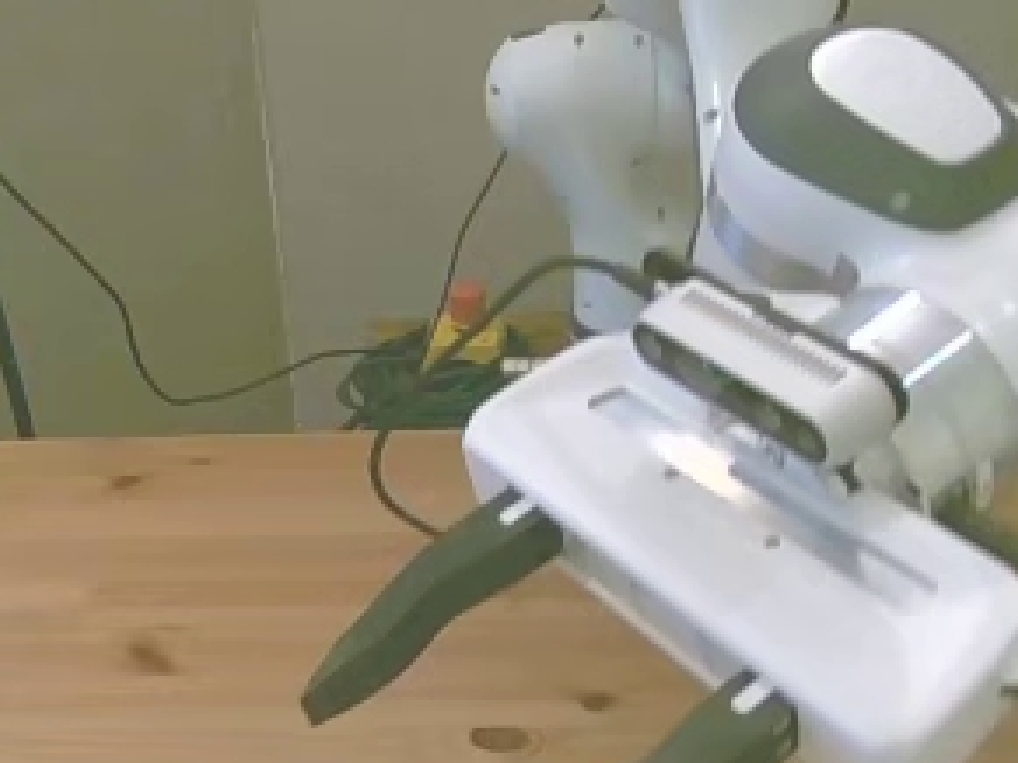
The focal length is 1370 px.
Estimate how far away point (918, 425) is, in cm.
41.2
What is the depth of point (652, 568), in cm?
41.5
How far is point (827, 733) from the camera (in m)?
0.37
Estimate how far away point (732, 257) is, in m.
0.50
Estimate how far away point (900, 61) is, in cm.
46.8
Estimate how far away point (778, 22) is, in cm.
62.4
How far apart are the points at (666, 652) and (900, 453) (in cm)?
9.3
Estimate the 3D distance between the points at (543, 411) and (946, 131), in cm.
16.0
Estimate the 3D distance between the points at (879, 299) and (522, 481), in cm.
12.9
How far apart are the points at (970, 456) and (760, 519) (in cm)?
6.6
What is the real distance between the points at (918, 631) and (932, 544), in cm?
3.3
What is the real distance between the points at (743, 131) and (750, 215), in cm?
2.9
